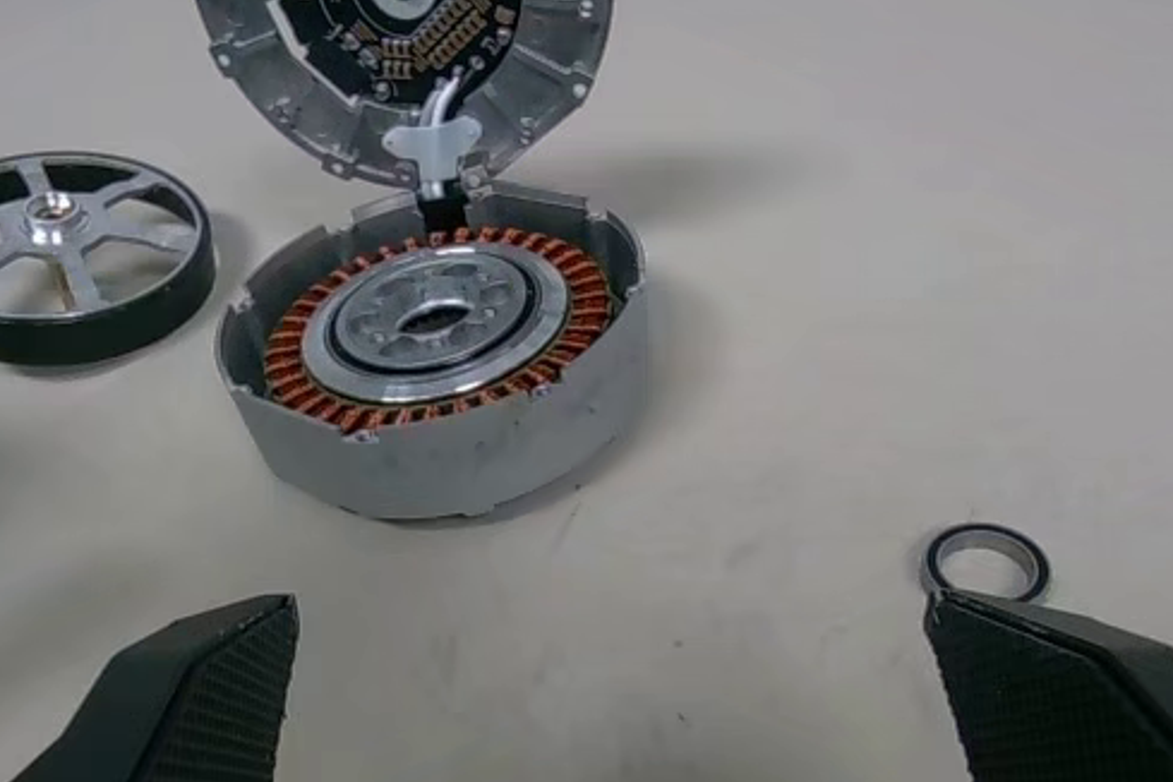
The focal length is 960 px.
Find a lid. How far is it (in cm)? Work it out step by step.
Position in the image: (339, 39)
Edge pixels: (219, 64), (596, 64)
Apparent span = 596 - 219 = 377 px
Physical span: about 8.7 cm
Depth = focal length * physical span / apparent span = 960 * 8.7 / 377 = 22.2 cm
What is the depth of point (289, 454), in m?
0.198
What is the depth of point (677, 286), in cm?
24.3
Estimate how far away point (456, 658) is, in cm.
17.4
